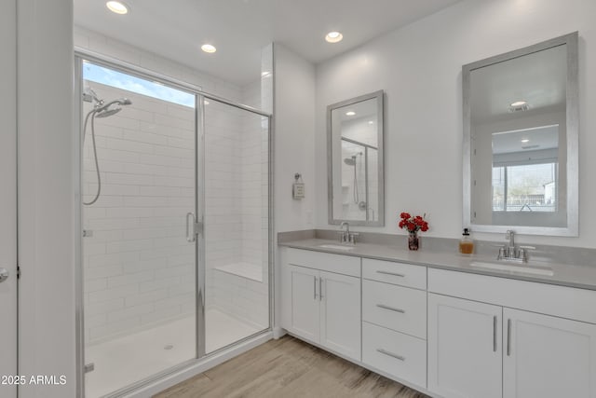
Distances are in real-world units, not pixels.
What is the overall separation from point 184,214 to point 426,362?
2052 mm

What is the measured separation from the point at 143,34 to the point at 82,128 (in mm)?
1389

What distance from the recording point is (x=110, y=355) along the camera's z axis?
2.20 metres

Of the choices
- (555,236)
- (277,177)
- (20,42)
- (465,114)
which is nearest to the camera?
(20,42)

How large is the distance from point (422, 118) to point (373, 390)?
206 cm

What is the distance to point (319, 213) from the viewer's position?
303cm

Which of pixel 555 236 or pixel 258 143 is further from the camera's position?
pixel 258 143

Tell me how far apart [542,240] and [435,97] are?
4.15 ft

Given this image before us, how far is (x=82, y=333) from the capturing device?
162cm

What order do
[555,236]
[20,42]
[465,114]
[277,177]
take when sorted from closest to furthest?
1. [20,42]
2. [555,236]
3. [465,114]
4. [277,177]

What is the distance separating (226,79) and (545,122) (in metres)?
3.13

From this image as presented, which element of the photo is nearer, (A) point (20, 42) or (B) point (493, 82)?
(A) point (20, 42)

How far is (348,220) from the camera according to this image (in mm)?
2785

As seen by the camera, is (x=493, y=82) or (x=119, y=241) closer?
(x=493, y=82)

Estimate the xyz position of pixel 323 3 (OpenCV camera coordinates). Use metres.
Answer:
(0.20, -1.49, 2.16)

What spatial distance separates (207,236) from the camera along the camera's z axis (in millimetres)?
2457

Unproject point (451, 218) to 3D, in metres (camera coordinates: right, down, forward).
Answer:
(1.18, 0.15, 2.18)

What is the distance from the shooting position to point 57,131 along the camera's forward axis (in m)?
1.06

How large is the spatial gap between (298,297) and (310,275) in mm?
265

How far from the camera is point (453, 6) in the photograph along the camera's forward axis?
2.18 metres

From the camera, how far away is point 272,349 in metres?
2.43

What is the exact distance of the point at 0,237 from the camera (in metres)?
0.96

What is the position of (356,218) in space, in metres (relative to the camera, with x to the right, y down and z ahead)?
(0.56, 0.19, 2.73)
